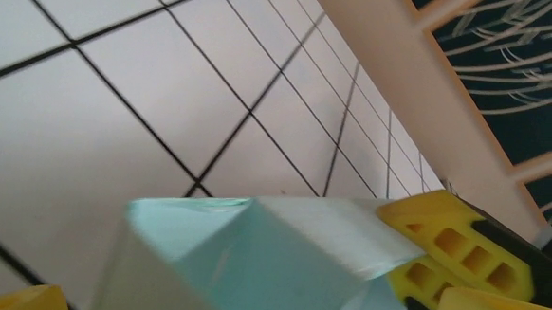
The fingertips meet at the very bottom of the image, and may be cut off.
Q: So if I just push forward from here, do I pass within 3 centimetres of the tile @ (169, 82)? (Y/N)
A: N.
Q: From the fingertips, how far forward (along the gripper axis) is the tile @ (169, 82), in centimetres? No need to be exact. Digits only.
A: 17
